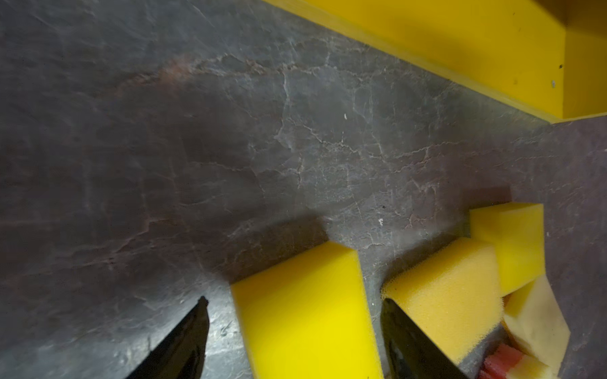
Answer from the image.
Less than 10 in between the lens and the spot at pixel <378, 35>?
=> yep
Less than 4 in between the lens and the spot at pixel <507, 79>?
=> nope
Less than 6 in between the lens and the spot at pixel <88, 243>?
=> yep
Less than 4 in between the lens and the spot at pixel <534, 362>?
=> nope
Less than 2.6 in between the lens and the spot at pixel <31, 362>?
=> nope
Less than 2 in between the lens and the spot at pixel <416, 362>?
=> nope
